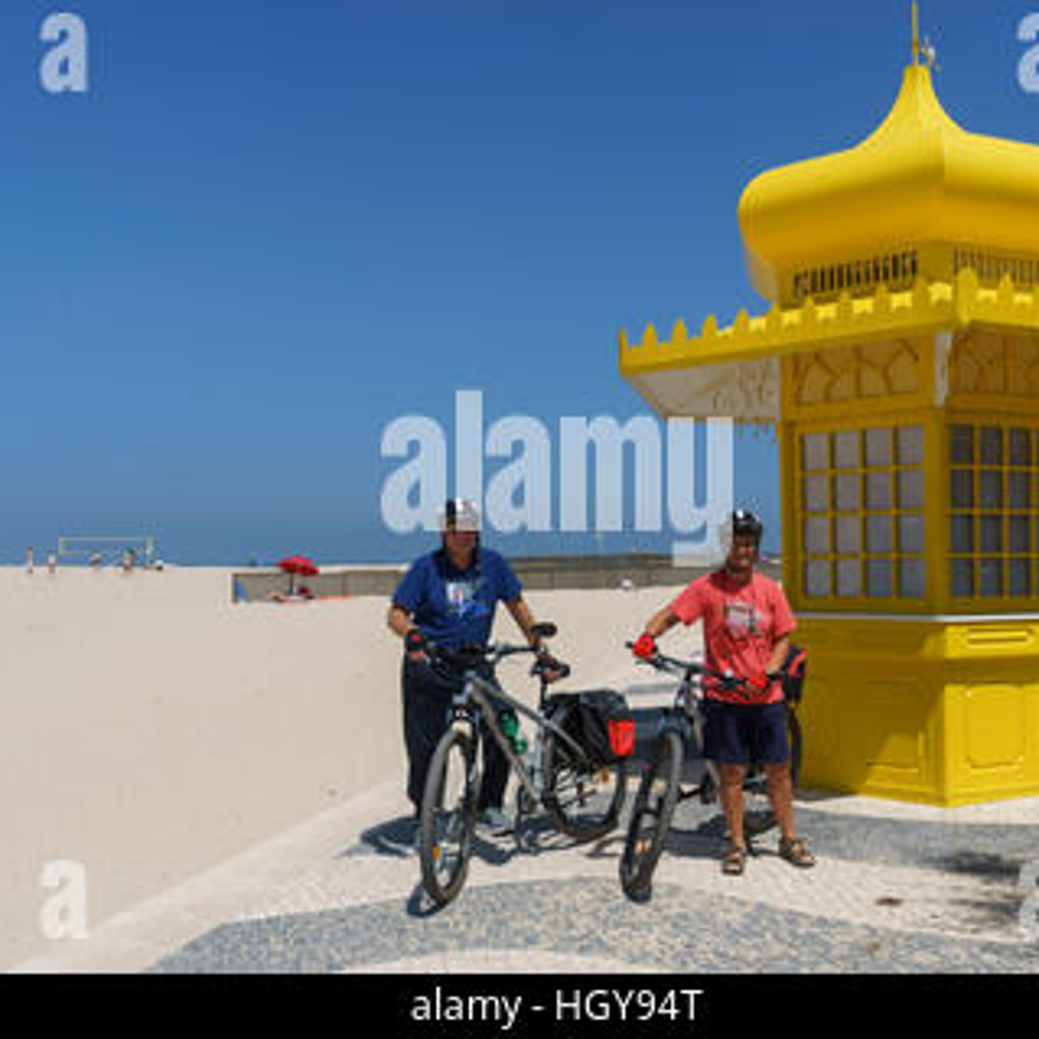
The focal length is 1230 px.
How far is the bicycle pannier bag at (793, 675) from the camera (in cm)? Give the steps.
Endpoints: (799, 645), (789, 705)
Real size ≈ 32.2 cm
Size in pixels = √((799 − 789)² + (705 − 645)²) = 61 px
Distance = focal length × real size / size in pixels = 1230 × 32.2 / 61 = 649.3 cm
